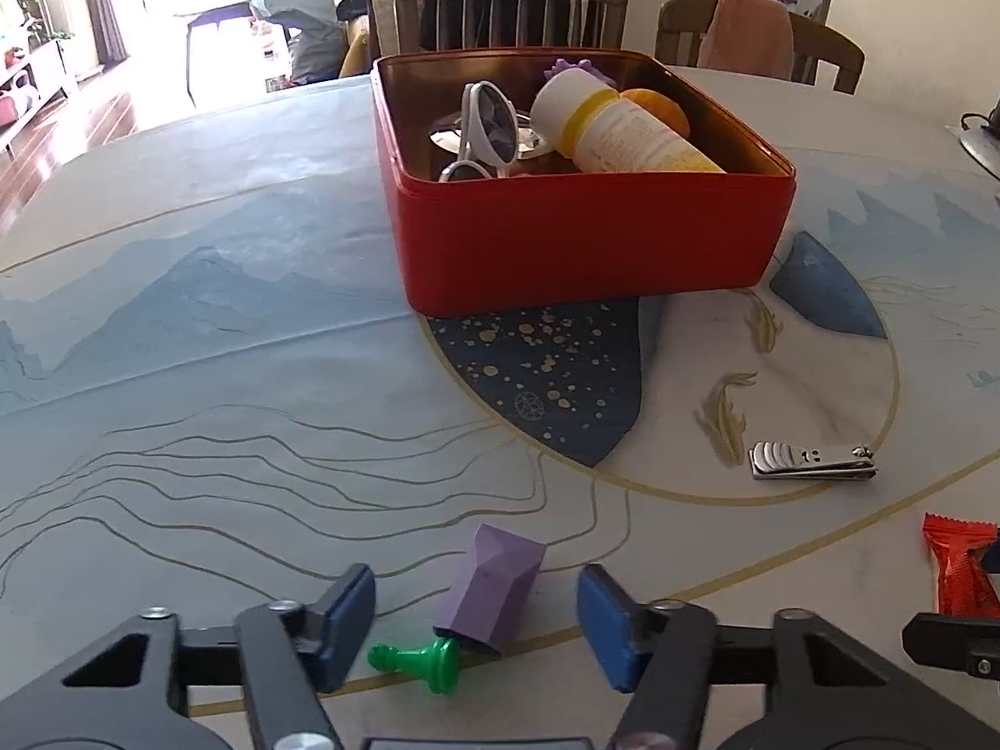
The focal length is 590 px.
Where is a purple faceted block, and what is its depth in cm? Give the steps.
Pixel: (492, 590)
Edge pixels: (457, 577), (526, 604)
Size in pixels = sqrt((526 - 457)**2 + (604 - 577)**2) = 74 px
Real size ~ 2.1 cm
Distance from the camera = focal length * real size / size in pixels = 590 * 2.1 / 74 = 16.7 cm
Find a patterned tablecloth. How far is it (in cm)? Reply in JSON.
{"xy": [171, 386], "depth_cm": 22.0}
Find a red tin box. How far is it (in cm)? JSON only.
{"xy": [592, 230], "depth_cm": 21.9}
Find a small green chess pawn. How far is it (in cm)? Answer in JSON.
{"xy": [425, 663], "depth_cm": 14.9}
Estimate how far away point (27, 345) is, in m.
0.24
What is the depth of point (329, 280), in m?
0.26
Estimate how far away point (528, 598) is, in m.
0.17
